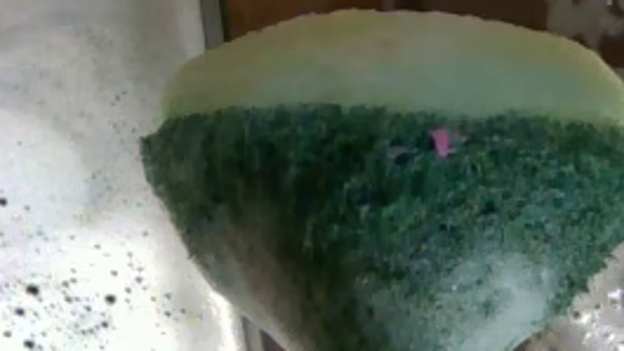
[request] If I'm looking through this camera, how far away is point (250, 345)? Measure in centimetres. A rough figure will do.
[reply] Roughly 24 cm from the viewpoint.
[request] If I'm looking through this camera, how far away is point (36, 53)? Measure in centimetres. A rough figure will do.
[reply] Roughly 21 cm from the viewpoint.
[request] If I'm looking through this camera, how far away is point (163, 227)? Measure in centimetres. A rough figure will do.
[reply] Roughly 23 cm from the viewpoint.
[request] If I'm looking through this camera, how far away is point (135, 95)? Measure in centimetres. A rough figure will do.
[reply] Roughly 22 cm from the viewpoint.
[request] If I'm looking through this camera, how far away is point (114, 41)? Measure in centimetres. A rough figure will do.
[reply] Roughly 21 cm from the viewpoint.
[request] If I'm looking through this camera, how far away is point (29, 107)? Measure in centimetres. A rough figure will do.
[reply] Roughly 22 cm from the viewpoint.
